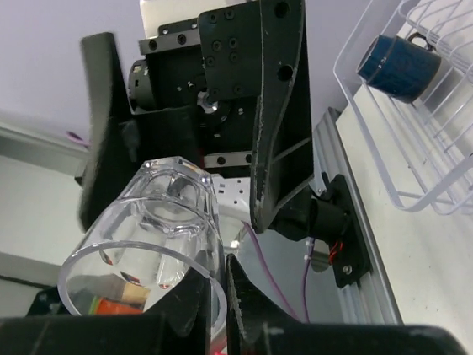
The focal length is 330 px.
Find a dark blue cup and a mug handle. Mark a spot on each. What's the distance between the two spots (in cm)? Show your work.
Dark blue cup: at (400, 67), depth: about 39.6 cm
Mug handle: at (417, 34), depth: about 49.0 cm
Gap across the image: about 12.0 cm
Depth gap = 49.0 - 39.6 = 9.4 cm
Straight-line distance = sqrt(gap across the image^2 + depth gap^2) = sqrt(12.0^2 + 9.4^2) = 15.2 cm
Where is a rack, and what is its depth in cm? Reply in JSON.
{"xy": [435, 132], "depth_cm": 41.2}
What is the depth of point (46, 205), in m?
2.67
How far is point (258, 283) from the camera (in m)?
0.82
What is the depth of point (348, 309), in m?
0.48
